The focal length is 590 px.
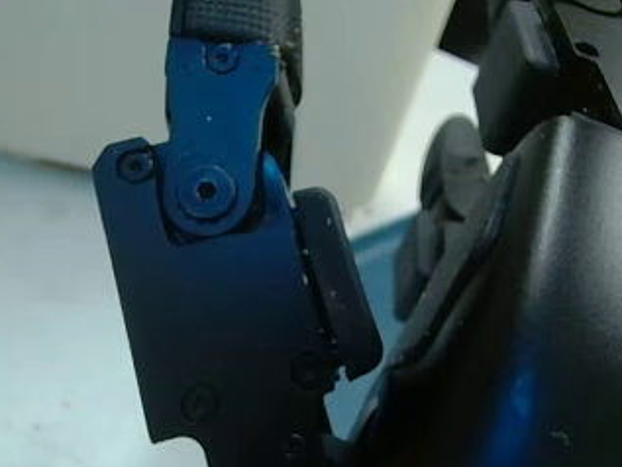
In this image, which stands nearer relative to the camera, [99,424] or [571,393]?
[571,393]

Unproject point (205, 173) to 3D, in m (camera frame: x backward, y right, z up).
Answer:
(-0.074, -0.013, 0.007)

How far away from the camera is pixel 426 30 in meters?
0.25

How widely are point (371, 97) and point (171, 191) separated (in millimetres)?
204

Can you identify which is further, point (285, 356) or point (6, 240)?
point (6, 240)

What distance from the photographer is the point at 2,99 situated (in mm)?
272

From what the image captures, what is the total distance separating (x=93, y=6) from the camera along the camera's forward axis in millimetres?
248

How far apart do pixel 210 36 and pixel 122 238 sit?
2.8 cm

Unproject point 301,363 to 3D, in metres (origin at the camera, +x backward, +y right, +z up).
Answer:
(-0.071, -0.001, -0.016)

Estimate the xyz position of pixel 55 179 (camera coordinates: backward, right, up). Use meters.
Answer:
(-0.298, -0.121, 0.025)

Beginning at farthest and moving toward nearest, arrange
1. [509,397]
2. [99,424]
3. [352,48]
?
[352,48] > [99,424] > [509,397]

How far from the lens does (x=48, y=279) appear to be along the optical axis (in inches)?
9.89

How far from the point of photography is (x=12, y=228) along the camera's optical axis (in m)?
0.27

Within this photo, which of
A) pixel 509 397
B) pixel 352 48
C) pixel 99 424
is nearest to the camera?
pixel 509 397

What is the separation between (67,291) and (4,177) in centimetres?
7.6

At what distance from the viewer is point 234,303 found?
0.07m

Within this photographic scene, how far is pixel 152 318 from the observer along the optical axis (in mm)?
72

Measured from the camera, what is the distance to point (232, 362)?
0.07 m

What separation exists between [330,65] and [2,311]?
161mm

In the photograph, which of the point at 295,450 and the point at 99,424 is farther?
the point at 99,424

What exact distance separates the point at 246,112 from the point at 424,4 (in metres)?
0.19

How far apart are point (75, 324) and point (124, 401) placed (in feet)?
0.13

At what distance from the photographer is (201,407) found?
70mm
